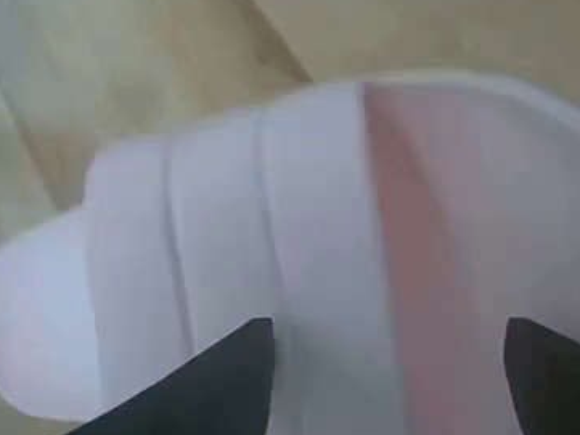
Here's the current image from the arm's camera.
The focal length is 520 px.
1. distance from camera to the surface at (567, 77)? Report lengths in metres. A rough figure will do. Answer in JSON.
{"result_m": 0.12}
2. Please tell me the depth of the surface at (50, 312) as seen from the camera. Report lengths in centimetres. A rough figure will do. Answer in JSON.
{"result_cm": 20}
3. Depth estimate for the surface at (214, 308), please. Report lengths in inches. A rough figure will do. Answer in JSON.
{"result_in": 5}
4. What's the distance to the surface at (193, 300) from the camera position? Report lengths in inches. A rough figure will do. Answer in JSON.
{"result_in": 5}
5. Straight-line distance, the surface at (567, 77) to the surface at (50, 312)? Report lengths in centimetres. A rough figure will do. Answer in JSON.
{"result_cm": 18}
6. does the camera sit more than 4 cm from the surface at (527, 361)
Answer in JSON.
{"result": true}
